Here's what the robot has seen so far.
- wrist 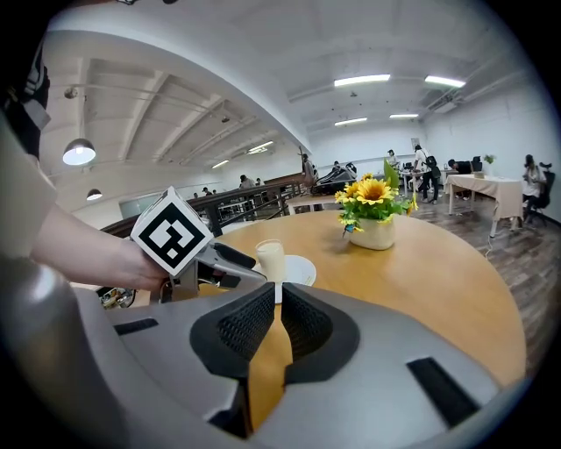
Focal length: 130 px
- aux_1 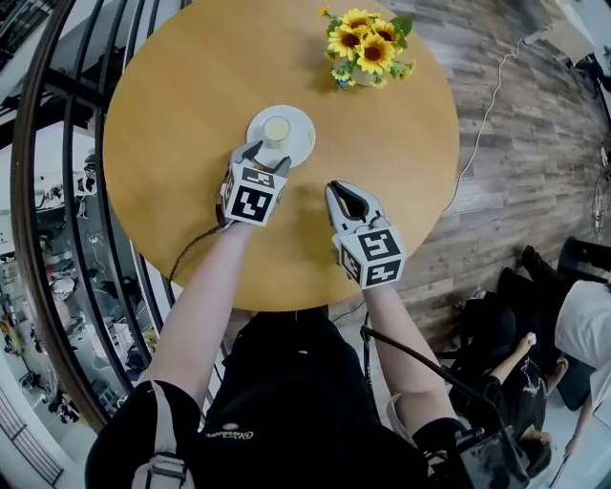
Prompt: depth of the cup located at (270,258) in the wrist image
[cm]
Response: 23.8

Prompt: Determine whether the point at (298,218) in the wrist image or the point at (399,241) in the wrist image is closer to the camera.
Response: point at (399,241) in the wrist image

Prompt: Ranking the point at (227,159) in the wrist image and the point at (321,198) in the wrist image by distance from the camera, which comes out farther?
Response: point at (227,159) in the wrist image

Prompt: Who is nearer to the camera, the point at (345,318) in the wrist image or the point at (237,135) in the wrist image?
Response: point at (345,318) in the wrist image

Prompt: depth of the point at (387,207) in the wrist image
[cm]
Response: 23.6

